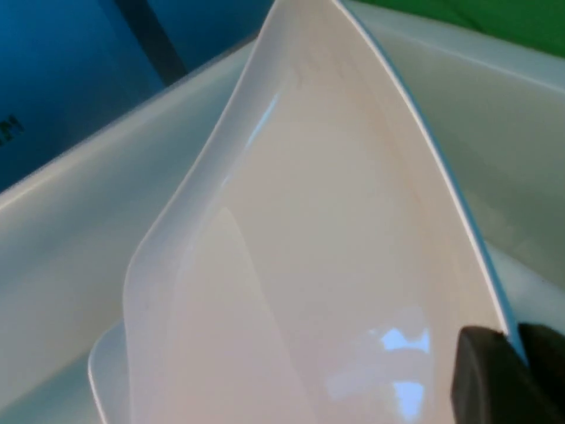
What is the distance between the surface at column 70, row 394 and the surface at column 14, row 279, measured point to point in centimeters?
10.1 cm
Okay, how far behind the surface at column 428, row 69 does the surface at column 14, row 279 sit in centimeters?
7.3 cm
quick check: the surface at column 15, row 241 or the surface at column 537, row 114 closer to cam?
the surface at column 537, row 114
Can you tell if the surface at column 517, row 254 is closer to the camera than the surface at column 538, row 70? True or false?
false
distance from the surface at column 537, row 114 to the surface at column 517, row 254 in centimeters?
11.7 cm
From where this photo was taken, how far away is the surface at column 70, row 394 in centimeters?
42.8 cm
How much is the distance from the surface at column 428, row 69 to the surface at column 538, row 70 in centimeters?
7.4 cm
